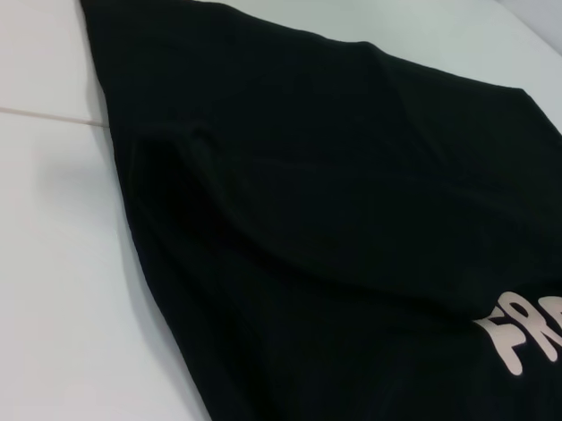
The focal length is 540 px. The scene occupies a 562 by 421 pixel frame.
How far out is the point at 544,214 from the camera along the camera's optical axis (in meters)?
0.45

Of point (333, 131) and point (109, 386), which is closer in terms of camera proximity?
point (109, 386)

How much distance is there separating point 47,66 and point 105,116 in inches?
1.83

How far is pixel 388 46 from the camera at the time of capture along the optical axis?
585mm

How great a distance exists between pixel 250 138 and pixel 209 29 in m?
0.12

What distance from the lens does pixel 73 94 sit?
1.000ft

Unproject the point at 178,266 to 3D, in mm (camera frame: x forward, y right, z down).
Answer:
(248, -47, 26)

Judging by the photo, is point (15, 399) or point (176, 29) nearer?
point (15, 399)

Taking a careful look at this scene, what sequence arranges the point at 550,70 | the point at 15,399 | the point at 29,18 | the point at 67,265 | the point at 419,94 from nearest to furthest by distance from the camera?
the point at 15,399
the point at 67,265
the point at 29,18
the point at 419,94
the point at 550,70

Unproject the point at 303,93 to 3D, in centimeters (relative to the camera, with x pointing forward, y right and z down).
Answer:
(42.7, 1.8, -9.2)

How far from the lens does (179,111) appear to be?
0.33 m

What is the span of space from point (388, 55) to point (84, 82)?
1.077 feet

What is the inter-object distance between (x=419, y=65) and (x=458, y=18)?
0.958ft

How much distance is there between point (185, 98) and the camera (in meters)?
0.35

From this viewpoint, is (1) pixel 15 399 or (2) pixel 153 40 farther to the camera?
(2) pixel 153 40

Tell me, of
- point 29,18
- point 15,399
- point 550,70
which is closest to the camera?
point 15,399

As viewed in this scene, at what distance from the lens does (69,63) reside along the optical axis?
323 millimetres

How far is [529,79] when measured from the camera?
73.4 centimetres

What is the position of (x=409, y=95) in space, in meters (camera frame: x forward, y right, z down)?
(0.501, 0.117, -0.105)

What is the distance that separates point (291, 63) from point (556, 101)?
17.53 inches

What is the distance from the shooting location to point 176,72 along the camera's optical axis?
36.3cm

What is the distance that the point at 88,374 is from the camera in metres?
0.20

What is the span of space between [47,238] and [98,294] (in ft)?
0.11
